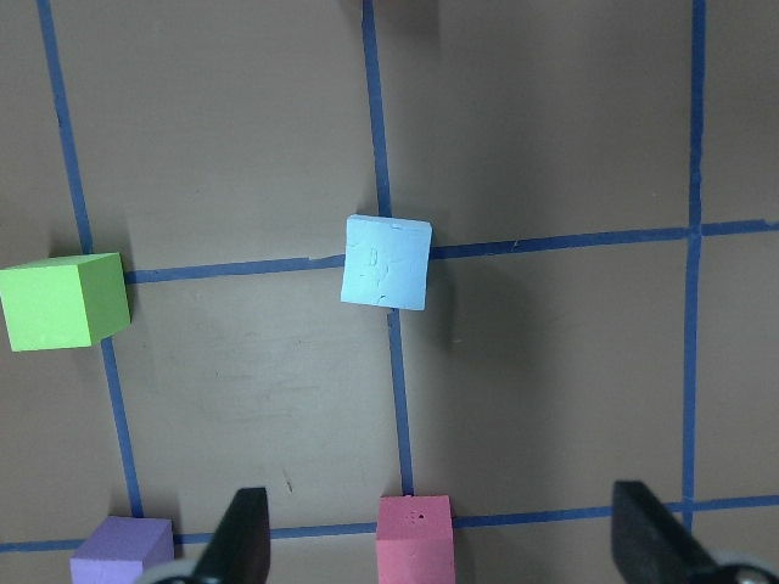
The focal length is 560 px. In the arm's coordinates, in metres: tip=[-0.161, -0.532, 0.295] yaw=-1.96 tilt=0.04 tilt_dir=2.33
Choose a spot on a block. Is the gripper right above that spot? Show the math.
Block: at (63, 303)
Spot straight below the gripper: (417, 309)
Gap right in the picture: about -0.248 m
Gap up in the picture: about 0.022 m
Picture right, in the arm's axes = (cos(yaw), sin(yaw)) = (cos(-1.96), sin(-1.96)) = (-0.379, -0.925)
Picture up, in the arm's axes = (-sin(yaw), cos(yaw)) = (0.925, -0.379)
Move = gap right * picture right + gap up * picture up = -0.248 * (-0.379, -0.925) + 0.022 * (0.925, -0.379) = (0.114, 0.221) m
New position = tip + move = (-0.161, -0.532) + (0.114, 0.221) = (-0.047, -0.311) m
Length of the move = sqrt(0.114^2 + 0.221^2) = 0.249 m
Lined up (within 0.02 m)? 0.249 >= 0.02, so no
